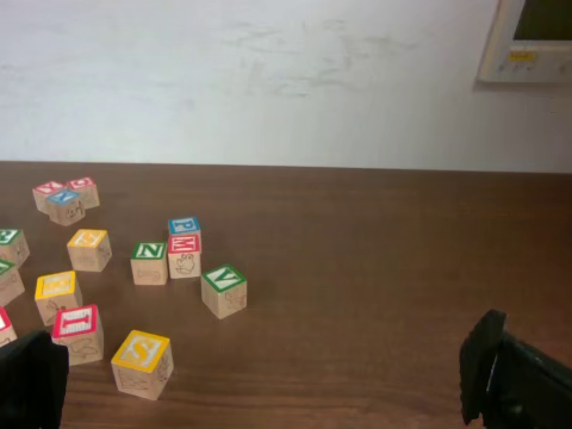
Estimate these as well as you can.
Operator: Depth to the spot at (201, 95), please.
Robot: 56.3 centimeters
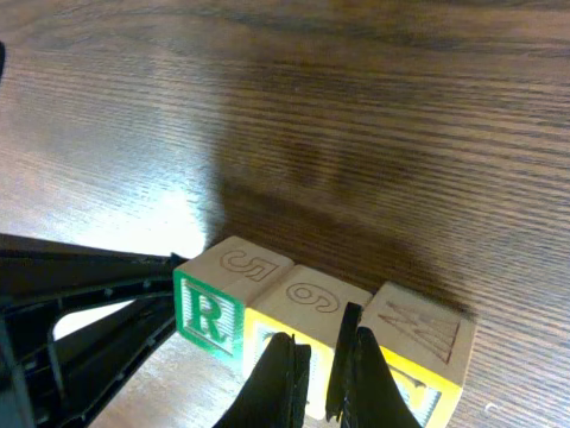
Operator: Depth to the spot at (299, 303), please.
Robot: 12.0 centimeters
